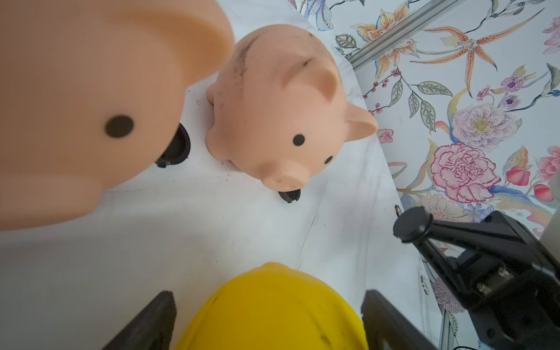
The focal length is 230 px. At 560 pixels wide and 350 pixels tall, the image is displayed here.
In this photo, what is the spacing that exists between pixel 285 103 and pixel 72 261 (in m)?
0.130

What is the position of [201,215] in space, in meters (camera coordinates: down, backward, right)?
(0.027, -0.160, -0.056)

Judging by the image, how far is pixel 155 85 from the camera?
2.51 inches

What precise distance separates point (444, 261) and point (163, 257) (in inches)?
8.74

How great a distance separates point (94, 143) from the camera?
5.8cm

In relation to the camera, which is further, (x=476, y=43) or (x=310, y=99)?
(x=476, y=43)

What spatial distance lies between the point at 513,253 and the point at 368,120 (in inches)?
5.50

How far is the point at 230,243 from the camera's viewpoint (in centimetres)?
17.1

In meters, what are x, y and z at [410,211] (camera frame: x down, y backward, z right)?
(0.030, -0.205, 0.113)

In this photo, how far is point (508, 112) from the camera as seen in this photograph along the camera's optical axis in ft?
1.904

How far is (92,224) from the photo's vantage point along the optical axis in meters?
0.111

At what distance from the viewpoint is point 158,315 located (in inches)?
3.08

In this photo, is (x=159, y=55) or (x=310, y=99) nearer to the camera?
(x=159, y=55)

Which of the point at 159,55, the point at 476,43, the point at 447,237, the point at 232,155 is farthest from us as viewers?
the point at 476,43

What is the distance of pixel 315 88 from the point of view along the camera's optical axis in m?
0.134

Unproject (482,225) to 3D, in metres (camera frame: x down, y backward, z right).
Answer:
(0.040, -0.200, 0.169)

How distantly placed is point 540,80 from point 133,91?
0.819m

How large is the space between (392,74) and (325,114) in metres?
0.713

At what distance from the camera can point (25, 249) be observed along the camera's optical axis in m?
0.090

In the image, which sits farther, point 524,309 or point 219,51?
point 524,309

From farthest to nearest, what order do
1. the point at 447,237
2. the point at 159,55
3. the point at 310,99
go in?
the point at 447,237, the point at 310,99, the point at 159,55

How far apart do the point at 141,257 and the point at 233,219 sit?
0.233 ft

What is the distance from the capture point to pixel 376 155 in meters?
0.602
